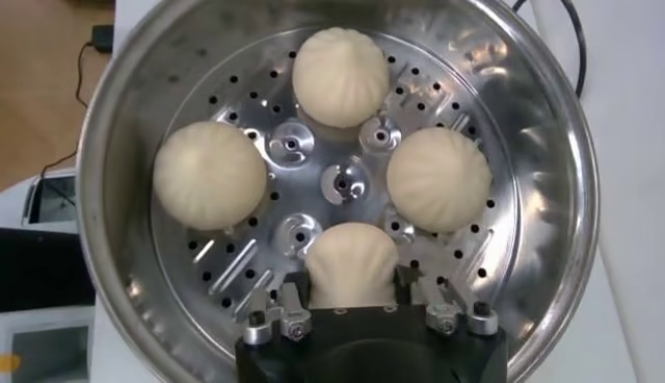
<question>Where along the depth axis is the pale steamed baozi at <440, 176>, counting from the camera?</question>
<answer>In this image, the depth of the pale steamed baozi at <440, 176> is roughly 0.225 meters.</answer>
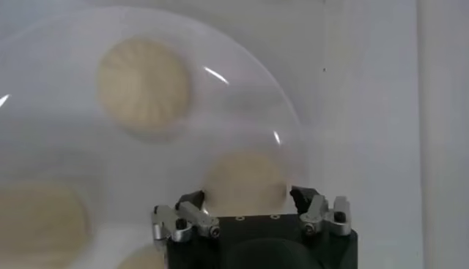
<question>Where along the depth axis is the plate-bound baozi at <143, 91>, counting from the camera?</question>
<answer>In this image, the depth of the plate-bound baozi at <143, 91> is roughly 0.224 meters.</answer>
